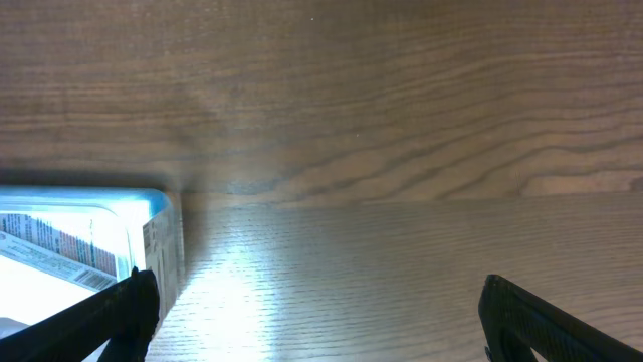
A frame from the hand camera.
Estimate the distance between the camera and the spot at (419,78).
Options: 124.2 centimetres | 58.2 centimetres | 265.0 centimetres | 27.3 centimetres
27.3 centimetres
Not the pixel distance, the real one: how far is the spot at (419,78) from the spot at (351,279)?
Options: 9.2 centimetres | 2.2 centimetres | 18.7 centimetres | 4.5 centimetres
18.7 centimetres
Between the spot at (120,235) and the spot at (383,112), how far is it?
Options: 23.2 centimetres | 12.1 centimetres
23.2 centimetres
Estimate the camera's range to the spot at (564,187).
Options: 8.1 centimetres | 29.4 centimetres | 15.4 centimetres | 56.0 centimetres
29.4 centimetres
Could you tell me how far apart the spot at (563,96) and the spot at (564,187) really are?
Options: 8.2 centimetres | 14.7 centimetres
8.2 centimetres
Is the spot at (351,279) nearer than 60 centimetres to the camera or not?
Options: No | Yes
Yes
